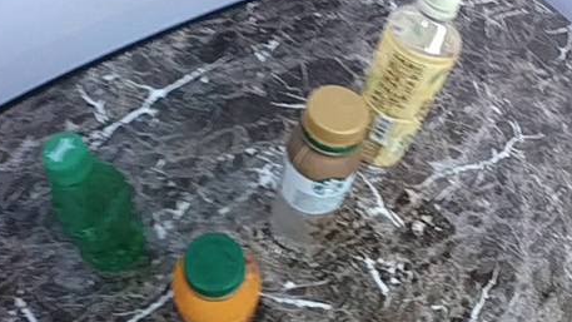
Q: In a mirror-image copy of the picture, is the orange bottle seen at 215,281 farther right than the golden-brown cap seen at 336,114?
A: Yes.
Q: If you nudge a selection box from the orange bottle seen at 215,281 to the golden-brown cap seen at 336,114 on this image using arrow keys, do you press right or left?
A: Right.
